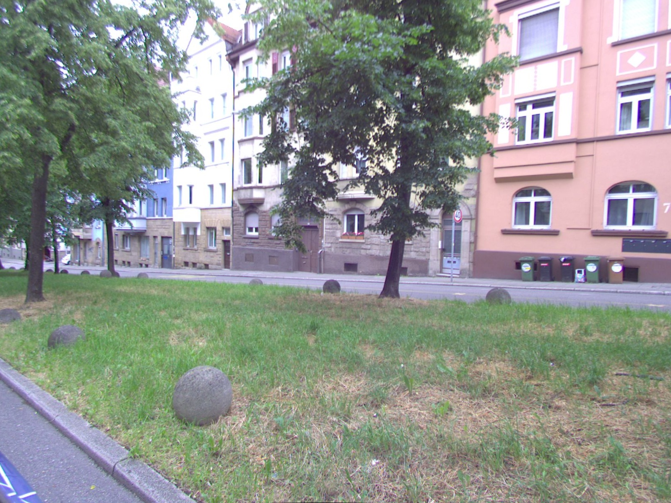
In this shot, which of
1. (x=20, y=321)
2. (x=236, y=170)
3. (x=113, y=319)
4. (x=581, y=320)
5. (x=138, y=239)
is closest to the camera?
(x=581, y=320)

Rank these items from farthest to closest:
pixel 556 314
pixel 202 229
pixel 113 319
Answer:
pixel 202 229
pixel 113 319
pixel 556 314

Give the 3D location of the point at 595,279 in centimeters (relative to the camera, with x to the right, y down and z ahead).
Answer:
(904, 94, 1482)

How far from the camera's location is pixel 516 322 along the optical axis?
6.30 meters

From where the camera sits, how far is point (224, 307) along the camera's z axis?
809 centimetres

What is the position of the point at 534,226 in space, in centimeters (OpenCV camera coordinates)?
(791, -96, 1687)

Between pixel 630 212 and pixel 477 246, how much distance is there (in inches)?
213

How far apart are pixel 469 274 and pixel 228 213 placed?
721 inches

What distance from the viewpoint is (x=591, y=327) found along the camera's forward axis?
5325mm

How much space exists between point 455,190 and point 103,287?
40.3 feet

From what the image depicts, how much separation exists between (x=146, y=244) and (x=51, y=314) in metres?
33.6

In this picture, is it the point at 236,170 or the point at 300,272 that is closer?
the point at 300,272

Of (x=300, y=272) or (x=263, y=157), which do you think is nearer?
(x=263, y=157)

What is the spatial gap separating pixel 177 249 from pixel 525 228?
27651mm

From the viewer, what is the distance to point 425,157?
8.12 metres

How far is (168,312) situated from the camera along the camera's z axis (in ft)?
25.6

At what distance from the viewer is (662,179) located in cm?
1407

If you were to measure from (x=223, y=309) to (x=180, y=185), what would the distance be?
27.5m

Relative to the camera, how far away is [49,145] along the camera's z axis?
7.94 metres

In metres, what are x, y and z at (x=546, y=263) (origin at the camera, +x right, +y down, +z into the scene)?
(7.86, 0.42, 15.80)

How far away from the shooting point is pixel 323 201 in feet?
31.7

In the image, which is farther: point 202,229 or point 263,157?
point 202,229

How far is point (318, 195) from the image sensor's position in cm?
973
